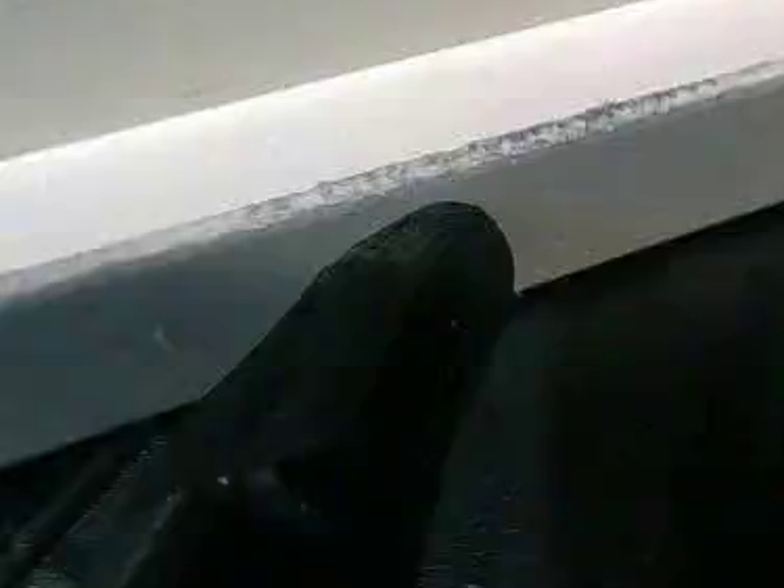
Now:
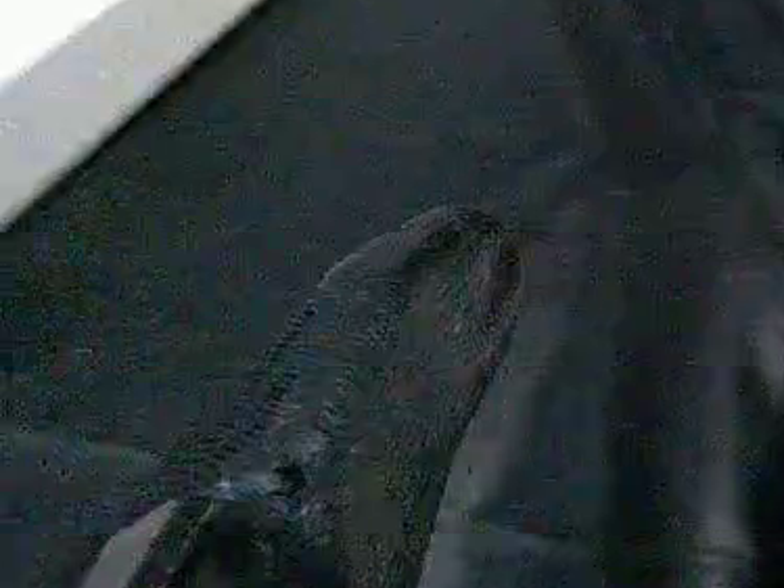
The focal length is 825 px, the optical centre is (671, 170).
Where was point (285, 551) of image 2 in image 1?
on the gripper
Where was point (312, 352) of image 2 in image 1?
on the gripper
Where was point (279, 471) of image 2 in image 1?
on the gripper
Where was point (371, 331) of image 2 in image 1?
on the gripper
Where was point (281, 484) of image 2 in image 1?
on the gripper
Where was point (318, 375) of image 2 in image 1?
on the gripper
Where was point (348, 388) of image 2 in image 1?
on the gripper
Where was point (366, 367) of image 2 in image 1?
on the gripper
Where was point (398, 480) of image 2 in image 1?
on the gripper
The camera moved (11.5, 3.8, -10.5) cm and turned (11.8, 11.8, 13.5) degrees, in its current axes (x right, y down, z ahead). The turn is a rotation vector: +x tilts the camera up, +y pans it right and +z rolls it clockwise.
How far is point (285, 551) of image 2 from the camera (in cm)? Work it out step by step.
In image 1: it moves with the camera, so can't triangulate
Depth ≈ 6.1 cm
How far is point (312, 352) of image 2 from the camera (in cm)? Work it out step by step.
In image 1: it moves with the camera, so can't triangulate
Depth ≈ 7.2 cm
